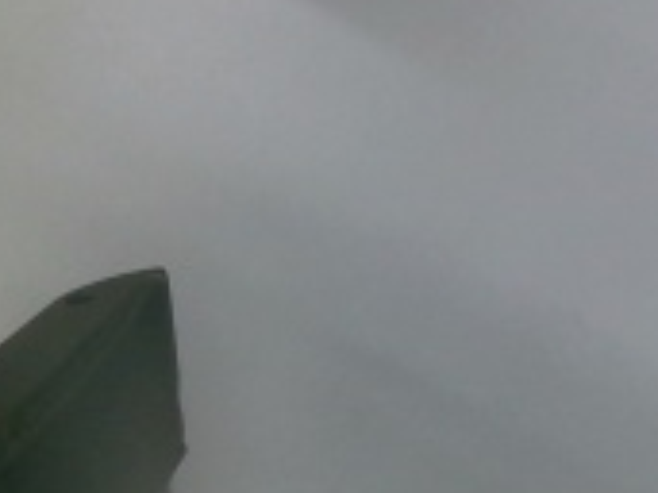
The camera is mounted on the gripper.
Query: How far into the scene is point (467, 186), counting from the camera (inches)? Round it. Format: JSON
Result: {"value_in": 11}
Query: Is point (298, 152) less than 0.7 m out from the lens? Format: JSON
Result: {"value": true}
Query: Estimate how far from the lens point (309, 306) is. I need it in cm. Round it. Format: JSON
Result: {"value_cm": 30}
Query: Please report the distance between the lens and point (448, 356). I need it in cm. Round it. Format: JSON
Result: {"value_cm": 30}
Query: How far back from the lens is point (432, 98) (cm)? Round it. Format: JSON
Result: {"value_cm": 29}
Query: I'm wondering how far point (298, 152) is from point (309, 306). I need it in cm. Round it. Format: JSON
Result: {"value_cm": 5}
